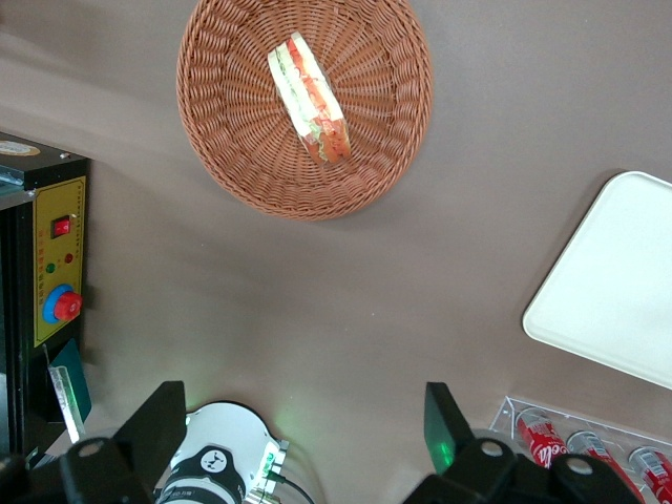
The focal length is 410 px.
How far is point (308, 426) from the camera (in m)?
0.714
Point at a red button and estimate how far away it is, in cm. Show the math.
Position in the image: (68, 305)
Edges: (61, 319), (75, 293)
Size in the image = sqrt((75 - 61)**2 + (319 - 293)**2) = 30 px
Physical size ~ 3.9 cm
Distance = focal length * physical size / size in the image = 410 * 3.9 / 30 = 53.3 cm
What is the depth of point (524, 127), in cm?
50.7
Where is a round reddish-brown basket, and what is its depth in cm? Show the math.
Position in the image: (368, 44)
Edges: (180, 110), (429, 110)
Size in the image = 429 - 180 = 249 px
Physical size ~ 28.9 cm
Distance = focal length * physical size / size in the image = 410 * 28.9 / 249 = 47.6 cm
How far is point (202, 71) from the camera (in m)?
0.477
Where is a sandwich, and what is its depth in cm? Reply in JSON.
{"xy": [311, 104], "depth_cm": 40.6}
